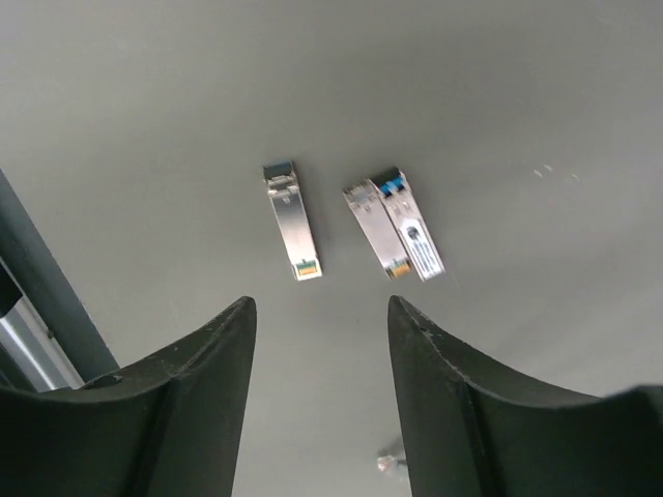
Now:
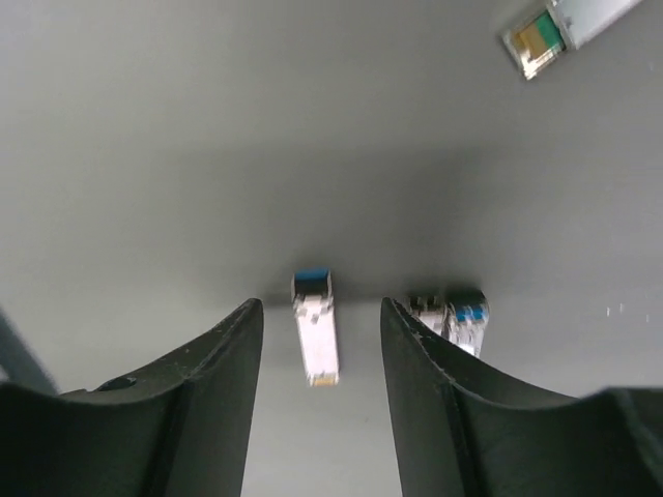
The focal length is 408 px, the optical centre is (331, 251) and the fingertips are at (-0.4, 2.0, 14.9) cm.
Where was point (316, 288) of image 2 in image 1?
[282, 172]
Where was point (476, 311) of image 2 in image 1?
[396, 182]
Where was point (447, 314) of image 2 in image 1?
[376, 192]
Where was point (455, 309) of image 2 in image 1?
[378, 186]
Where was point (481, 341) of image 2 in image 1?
[417, 209]
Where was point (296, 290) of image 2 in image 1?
[266, 176]
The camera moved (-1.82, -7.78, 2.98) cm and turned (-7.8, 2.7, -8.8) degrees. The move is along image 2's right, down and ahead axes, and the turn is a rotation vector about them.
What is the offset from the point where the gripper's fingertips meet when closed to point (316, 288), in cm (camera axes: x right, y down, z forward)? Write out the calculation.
Same point in image 1: (282, 172)
Lens distortion: small
Without the rotation = (282, 172) rotated by (7.8, -2.7, 8.8) degrees = (278, 103)
Shift in y = 103 - 288 = -185 px
Pixels from centre = 103 - 251 = -148 px
Depth = (focal length * move down - pixels from centre * move ahead) / shift = (408 * (-7.78) - (-148) * 2.98) / (-185) = (-3174.24 - (-441.04)) / (-185) = -2733.2 / (-185) = 14.8 cm
Right of the camera = (x - centre x) * depth / focal length = (316 - 331) * 14.8 / 408 = -0.5 cm
Down from the camera = (y - centre y) * depth / focal length = (288 - 251) * 14.8 / 408 = 1.3 cm
Offset = (right, down, depth) - fingertips = (-0.5, 1.3, 14.8) - (-0.4, 2.0, 14.9) = (-0.1, -0.7, -0.1) cm
If I closed now, would that point be between the fingertips? yes
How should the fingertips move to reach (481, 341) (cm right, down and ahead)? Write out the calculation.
Same point in image 1: (417, 209)
Lens distortion: small
Without the rotation = (417, 209) rotated by (7.8, -2.7, 8.8) degrees = (409, 165)
Shift in y = 165 - 341 = -176 px
Pixels from centre = 165 - 251 = -86 px
Depth = (focal length * move down - pixels from centre * move ahead) / shift = (408 * (-7.78) - (-86) * 2.98) / (-176) = (-3174.24 - (-256.28)) / (-176) = -2917.96 / (-176) = 16.6 cm
Right of the camera = (x - centre x) * depth / focal length = (481 - 331) * 16.6 / 408 = 6.1 cm
Down from the camera = (y - centre y) * depth / focal length = (341 - 251) * 16.6 / 408 = 3.7 cm
Offset = (right, down, depth) - fingertips = (6.1, 3.7, 16.6) - (-0.4, 2.0, 14.9) = (6.5, 1.7, 1.7) cm
If I closed now, would that point be between the fingertips? no
